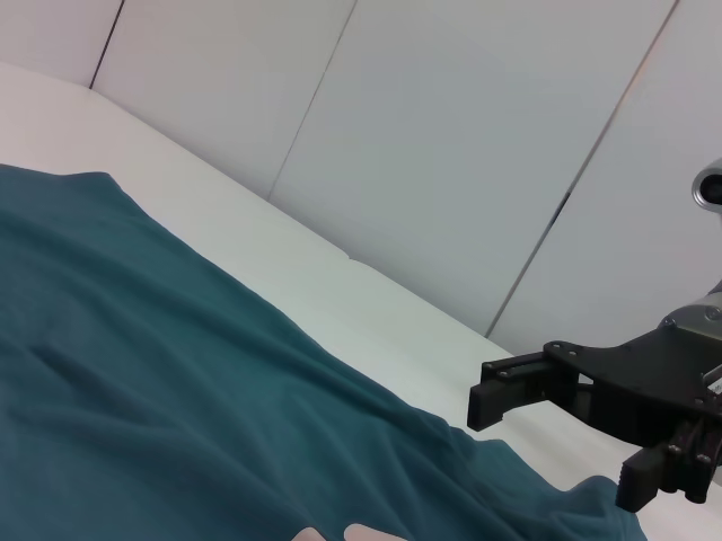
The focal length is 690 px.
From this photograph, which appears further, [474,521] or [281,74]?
[281,74]

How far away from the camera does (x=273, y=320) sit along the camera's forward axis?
1.757 ft

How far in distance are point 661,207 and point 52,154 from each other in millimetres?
658

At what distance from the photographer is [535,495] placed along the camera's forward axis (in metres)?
0.46

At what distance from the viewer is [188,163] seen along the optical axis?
97.8 cm

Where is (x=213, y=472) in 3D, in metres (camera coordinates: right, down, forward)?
(-0.062, 0.087, 0.305)

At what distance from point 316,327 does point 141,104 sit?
2.276ft

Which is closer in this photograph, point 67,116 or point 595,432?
point 595,432

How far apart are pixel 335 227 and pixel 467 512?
0.62 metres

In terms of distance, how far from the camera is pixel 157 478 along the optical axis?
30.1 cm

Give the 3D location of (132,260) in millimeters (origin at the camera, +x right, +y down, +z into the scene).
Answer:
(-167, -11, 521)

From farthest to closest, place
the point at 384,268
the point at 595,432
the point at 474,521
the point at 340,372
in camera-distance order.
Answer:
the point at 384,268, the point at 595,432, the point at 340,372, the point at 474,521

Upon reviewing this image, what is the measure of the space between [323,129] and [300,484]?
69.8 cm

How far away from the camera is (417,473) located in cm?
41.5

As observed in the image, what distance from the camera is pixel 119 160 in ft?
2.65

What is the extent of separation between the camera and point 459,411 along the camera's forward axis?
1.849 feet

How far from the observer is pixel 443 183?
896 millimetres

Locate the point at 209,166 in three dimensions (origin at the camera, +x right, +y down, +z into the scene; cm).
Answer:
(-21.6, -16.4, 103.3)

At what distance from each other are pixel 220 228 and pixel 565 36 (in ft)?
1.52

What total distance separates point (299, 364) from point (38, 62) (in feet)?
2.73

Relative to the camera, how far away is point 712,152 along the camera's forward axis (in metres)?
0.76

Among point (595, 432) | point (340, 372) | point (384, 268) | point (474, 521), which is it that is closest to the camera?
point (474, 521)

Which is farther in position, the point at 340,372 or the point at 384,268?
the point at 384,268
